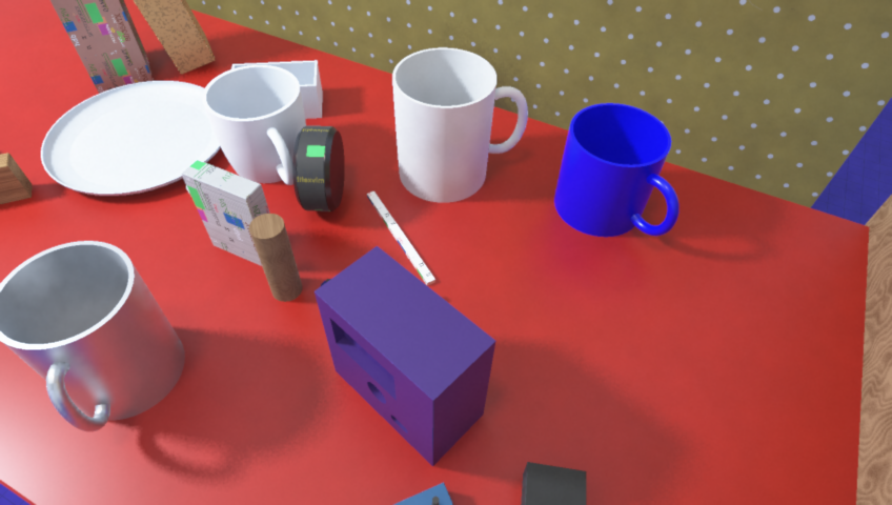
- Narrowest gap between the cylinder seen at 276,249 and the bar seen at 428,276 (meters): 0.10 m
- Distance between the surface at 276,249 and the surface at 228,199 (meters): 0.06 m
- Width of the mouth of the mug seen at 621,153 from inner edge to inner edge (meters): 0.09 m
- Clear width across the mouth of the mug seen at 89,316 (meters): 0.08 m
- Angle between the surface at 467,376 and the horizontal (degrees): 89°
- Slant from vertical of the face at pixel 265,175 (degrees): 10°
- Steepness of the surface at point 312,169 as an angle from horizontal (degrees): 49°
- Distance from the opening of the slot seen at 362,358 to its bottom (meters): 0.01 m
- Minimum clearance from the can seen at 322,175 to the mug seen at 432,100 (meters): 0.06 m
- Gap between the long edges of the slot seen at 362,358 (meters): 0.04 m
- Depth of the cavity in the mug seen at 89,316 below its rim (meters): 0.11 m
